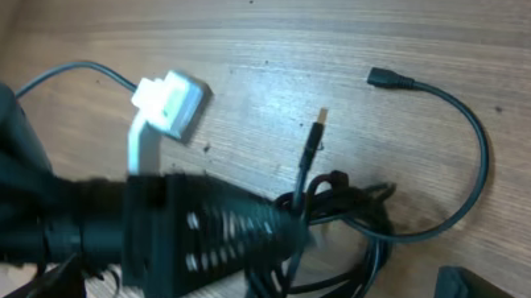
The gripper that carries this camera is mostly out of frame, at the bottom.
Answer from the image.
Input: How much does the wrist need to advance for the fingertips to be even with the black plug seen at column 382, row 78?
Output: 28.5 cm
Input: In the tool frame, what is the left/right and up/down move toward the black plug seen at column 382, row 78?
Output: 10.0 cm to the right / 4.3 cm down
